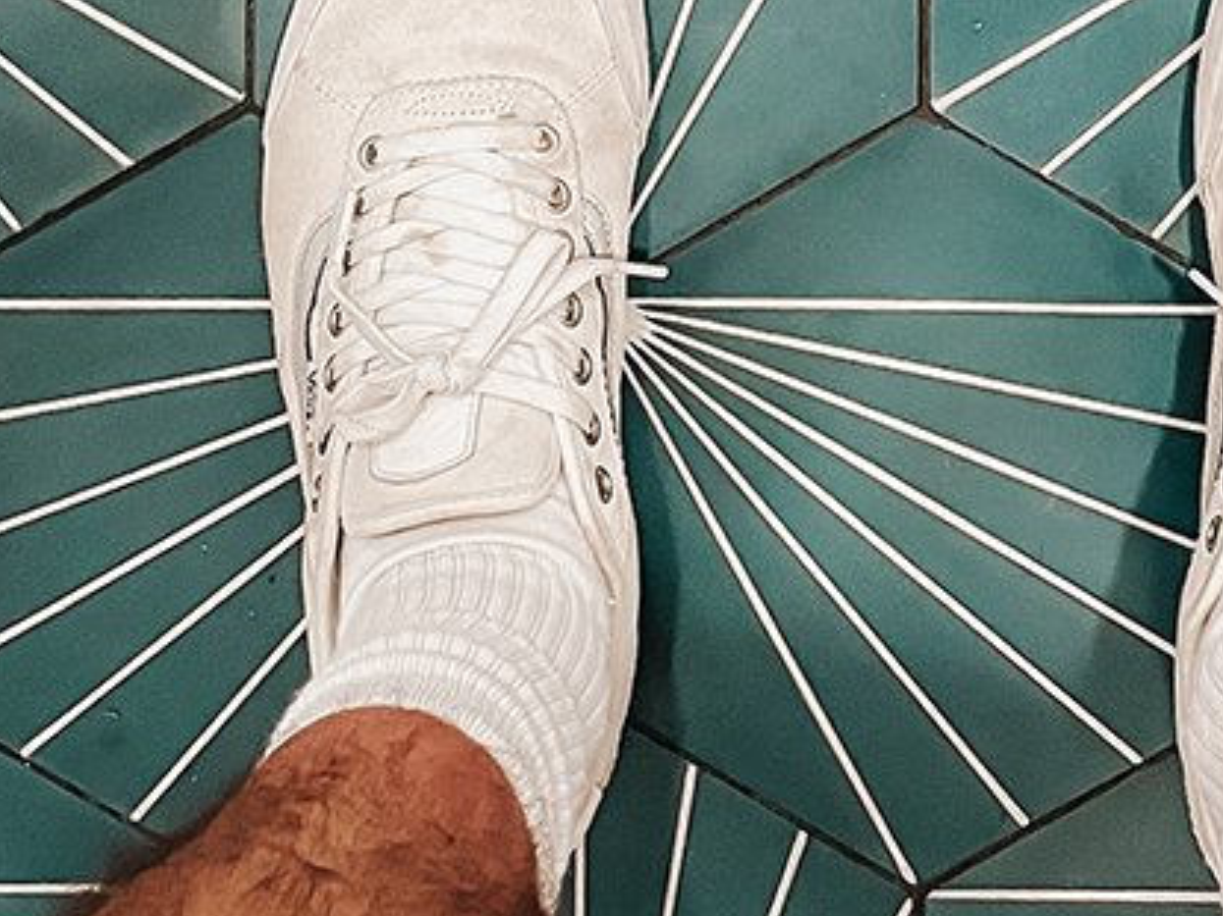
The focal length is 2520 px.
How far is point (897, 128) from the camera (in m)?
0.738
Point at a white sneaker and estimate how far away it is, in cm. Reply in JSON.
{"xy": [467, 219], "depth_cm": 72.7}
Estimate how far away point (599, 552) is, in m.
0.700
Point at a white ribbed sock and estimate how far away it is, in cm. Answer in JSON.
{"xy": [487, 661], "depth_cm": 64.6}
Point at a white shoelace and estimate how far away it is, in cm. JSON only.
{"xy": [461, 284], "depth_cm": 72.3}
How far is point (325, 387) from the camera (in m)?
0.714
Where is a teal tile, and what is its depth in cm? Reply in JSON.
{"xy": [915, 502], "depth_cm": 73.6}
